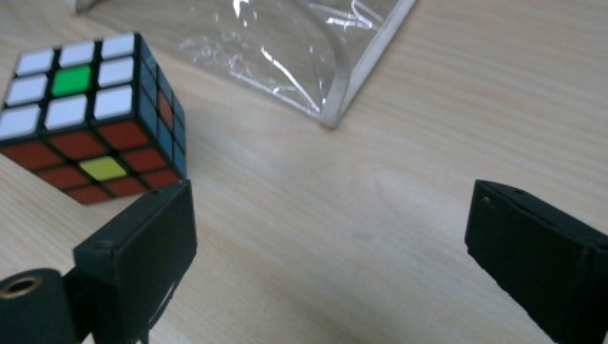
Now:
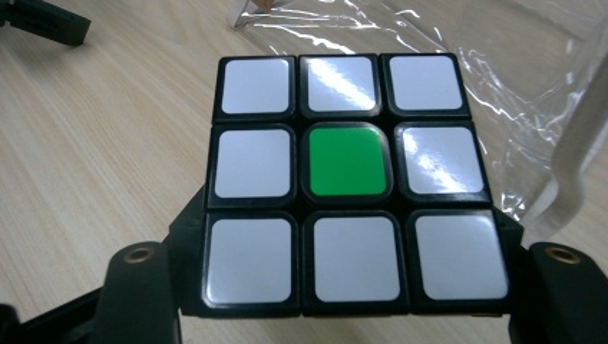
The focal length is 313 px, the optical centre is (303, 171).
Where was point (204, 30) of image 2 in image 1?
[48, 22]
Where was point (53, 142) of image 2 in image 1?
out of view
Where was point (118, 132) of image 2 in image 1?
out of view
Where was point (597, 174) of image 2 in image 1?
[405, 49]
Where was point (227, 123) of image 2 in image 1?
moved
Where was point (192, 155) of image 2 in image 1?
hidden
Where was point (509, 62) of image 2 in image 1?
out of view
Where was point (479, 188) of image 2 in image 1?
moved
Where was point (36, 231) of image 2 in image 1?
out of view
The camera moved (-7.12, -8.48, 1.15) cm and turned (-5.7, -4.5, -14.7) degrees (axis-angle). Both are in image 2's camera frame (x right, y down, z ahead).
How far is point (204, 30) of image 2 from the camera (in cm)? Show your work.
Match in image 1: (48, 22)
Lens distortion: small
With the camera's turn undone = (48, 22) rotated by (5.7, 4.5, 14.7) degrees = (121, -67)
Shift in y = -67 - 30 = -97 px
Pixels from centre = -67 - 171 = -238 px
Depth = (focal length × move down - pixels from centre × move ahead) / shift = (313 × (-8.48) - (-238) × 1.15) / (-97) = (-2654.24 - (-273.7)) / (-97) = -2380.54 / (-97) = 24.5 cm
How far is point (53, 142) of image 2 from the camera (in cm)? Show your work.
Match in image 1: out of view, so can't triangulate
Depth by eye ≈ 19.8 cm
